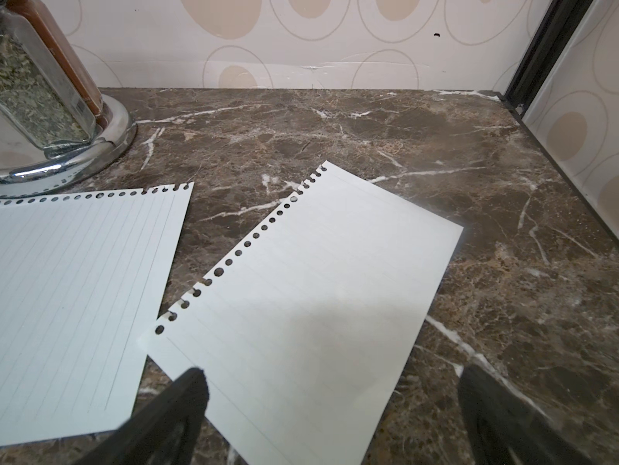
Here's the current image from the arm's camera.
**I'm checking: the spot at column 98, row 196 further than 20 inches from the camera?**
No.

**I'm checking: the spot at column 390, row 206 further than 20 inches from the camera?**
No.

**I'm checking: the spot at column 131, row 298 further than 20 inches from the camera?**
No.

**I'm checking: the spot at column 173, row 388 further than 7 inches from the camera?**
No.

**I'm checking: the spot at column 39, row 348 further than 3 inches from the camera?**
Yes.

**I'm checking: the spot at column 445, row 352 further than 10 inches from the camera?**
No.

